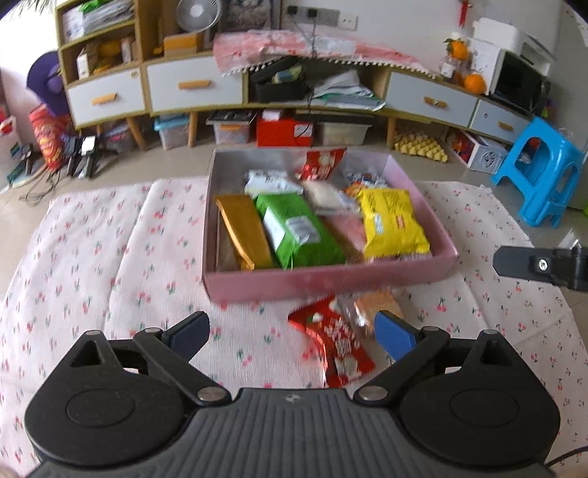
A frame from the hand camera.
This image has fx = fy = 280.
Q1. Is the cherry-print cloth near 110,257 located more distant from the camera compared to the spot at 268,347?
A: Yes
B: No
A1. A

Q2. What depth does the camera see the gold packet near 241,228 at?
A: 510 mm
B: 123 mm
C: 1040 mm
D: 250 mm
A2. D

Q3. Which one's further back, the green packet near 298,228 or the red snack packet near 333,340?
A: the red snack packet
B: the green packet
A3. B

